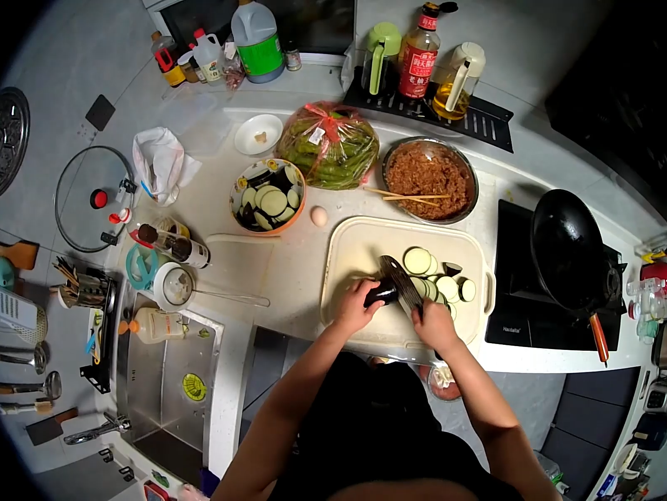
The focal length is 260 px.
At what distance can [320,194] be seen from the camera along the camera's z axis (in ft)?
2.332

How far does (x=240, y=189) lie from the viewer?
25.36 inches

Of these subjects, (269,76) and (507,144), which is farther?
(269,76)

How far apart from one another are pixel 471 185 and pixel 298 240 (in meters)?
0.499

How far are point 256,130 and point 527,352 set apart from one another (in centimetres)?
108.6

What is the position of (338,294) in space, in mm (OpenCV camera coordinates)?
(11, 107, 616)

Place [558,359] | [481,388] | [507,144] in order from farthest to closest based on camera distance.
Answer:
[558,359] → [507,144] → [481,388]

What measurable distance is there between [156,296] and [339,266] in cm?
52.0

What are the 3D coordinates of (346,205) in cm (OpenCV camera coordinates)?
(3.5, -12.1, 68.6)

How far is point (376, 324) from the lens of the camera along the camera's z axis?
1.925ft

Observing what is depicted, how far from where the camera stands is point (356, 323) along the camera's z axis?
49.9 centimetres

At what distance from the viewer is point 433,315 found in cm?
41.5

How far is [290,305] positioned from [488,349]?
1.791 ft

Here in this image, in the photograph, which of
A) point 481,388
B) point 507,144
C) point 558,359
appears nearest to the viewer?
point 481,388

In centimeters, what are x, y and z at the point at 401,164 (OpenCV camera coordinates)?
(18.4, -23.9, 66.7)

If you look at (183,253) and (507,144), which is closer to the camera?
(507,144)

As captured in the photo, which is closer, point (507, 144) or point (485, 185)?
point (507, 144)

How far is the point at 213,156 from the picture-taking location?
75.5 centimetres

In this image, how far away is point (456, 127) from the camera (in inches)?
19.49

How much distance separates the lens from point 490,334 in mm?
579

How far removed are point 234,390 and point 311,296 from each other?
0.349 meters

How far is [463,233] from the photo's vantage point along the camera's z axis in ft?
2.081

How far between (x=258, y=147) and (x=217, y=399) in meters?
0.754
